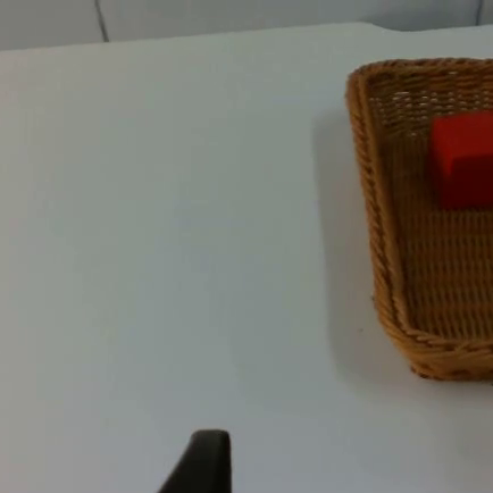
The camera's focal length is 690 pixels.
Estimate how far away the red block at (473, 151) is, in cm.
50.8
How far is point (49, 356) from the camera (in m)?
0.468
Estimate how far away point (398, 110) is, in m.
0.575
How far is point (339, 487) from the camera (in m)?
0.404
